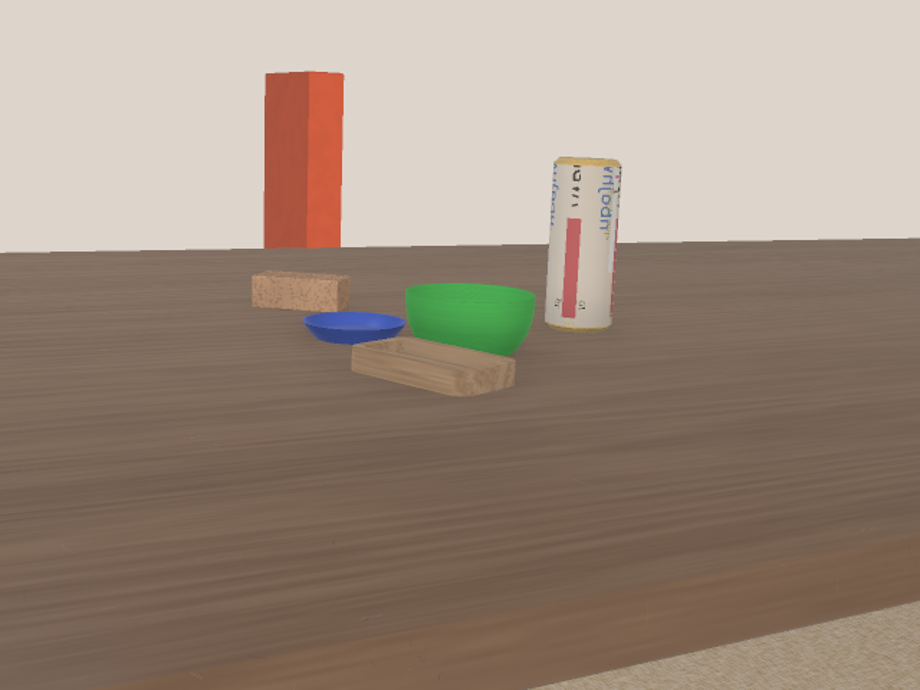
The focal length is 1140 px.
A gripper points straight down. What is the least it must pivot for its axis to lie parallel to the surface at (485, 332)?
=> about 16 deg
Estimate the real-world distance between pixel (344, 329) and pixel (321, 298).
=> about 0.141 m
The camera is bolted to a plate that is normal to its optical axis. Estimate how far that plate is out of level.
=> about 79 deg
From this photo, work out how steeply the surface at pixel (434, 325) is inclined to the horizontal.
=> about 77 deg
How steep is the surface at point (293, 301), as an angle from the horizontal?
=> about 90 deg
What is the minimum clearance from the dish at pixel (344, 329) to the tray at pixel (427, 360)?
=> about 0.044 m
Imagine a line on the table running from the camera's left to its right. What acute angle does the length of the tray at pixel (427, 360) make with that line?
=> about 41 deg
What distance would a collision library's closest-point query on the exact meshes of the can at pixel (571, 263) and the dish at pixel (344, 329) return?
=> about 0.124 m
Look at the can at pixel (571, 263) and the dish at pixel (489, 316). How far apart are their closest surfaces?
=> about 0.065 m
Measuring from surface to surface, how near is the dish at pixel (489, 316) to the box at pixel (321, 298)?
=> about 0.119 m
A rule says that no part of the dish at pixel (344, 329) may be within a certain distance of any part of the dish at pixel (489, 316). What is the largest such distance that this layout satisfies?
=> about 0.009 m
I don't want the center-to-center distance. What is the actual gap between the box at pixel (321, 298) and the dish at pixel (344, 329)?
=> about 0.062 m
